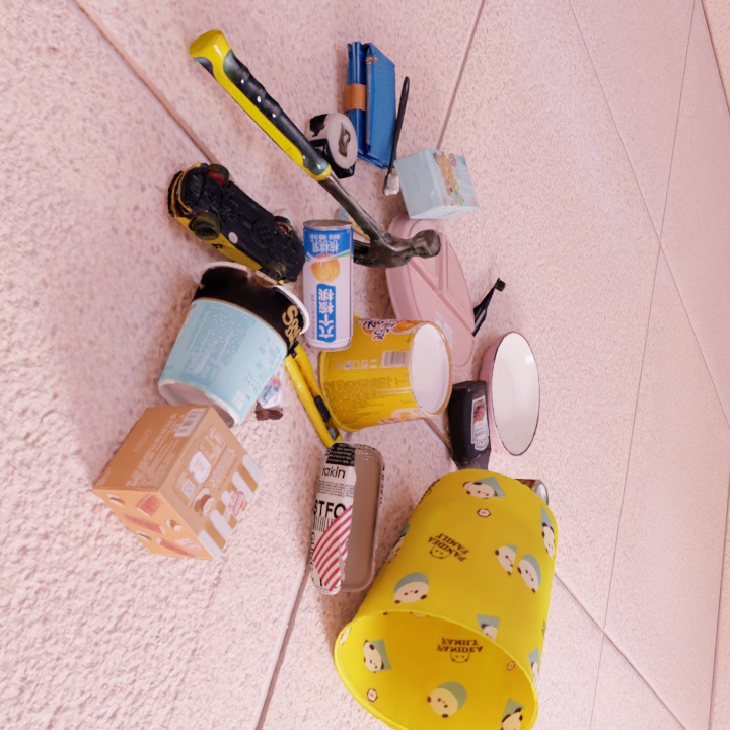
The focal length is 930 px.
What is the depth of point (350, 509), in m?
0.977
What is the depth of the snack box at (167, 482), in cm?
78.8
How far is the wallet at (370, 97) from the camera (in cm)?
111.9
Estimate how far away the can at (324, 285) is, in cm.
99.0
